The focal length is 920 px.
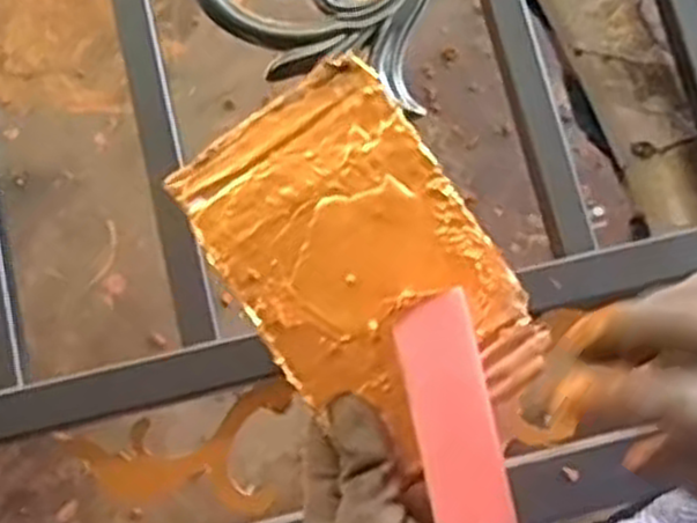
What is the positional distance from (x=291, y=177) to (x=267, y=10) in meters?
0.286

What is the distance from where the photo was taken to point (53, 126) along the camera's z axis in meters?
1.465

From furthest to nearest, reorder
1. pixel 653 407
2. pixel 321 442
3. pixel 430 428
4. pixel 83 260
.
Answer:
pixel 83 260 → pixel 321 442 → pixel 430 428 → pixel 653 407

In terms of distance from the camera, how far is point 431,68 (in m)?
1.481

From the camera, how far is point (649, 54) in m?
0.687

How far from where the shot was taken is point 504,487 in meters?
0.365

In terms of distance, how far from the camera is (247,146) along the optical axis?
0.426 meters

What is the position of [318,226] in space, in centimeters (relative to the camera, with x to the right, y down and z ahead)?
(-1.4, -1.6, 41.6)

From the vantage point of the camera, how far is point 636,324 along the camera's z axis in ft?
1.083

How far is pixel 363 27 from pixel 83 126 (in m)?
0.920

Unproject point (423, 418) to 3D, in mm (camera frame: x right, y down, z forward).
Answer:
(30, 63, 368)

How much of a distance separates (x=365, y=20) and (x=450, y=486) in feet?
1.294

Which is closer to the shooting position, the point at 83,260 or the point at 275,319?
the point at 275,319

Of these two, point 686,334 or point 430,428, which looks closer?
point 686,334

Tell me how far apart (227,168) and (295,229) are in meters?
0.044

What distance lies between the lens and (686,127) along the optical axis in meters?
0.672

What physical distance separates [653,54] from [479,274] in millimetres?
366

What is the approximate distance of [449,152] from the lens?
145.9cm

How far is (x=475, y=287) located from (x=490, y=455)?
0.250 feet

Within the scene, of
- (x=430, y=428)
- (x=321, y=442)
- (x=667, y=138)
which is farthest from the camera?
(x=667, y=138)

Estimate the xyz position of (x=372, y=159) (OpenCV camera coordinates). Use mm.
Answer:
(11, -47, 417)

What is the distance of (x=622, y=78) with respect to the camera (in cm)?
68.1

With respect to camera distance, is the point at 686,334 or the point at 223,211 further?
the point at 223,211
